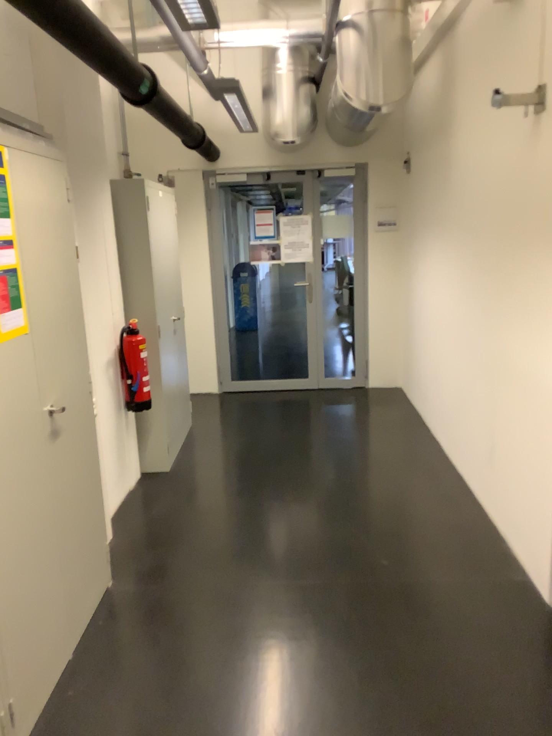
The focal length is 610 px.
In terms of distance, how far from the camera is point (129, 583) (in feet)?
9.16

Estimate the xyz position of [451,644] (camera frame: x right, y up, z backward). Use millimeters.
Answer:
(666, -1071, -2293)

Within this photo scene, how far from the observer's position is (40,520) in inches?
81.3

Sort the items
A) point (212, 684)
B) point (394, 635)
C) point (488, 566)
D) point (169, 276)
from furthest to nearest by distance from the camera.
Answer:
1. point (169, 276)
2. point (488, 566)
3. point (394, 635)
4. point (212, 684)

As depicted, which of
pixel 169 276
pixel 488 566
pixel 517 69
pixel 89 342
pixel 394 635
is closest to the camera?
pixel 394 635

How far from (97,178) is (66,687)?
2.62m

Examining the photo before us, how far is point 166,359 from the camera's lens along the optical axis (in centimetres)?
400

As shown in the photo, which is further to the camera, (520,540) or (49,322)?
(520,540)

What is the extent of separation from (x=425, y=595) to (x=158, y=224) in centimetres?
269

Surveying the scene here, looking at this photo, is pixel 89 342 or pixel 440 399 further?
pixel 440 399

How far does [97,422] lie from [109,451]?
19 cm

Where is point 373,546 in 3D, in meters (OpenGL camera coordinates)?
(0.49, -0.92, -3.01)

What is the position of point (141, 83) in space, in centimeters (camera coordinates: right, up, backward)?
(-59, 121, -266)

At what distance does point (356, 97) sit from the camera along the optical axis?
12.4 ft

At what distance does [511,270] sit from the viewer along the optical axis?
2.80 metres

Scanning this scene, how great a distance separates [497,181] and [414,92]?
1990 mm

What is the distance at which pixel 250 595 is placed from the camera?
2652mm

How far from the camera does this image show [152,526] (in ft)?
10.8

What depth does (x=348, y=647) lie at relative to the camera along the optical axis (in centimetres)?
230

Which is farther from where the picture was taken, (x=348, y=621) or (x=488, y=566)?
(x=488, y=566)

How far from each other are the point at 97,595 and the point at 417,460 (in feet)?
7.47

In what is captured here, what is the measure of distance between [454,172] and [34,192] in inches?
100

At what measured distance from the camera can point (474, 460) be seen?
3.46 metres
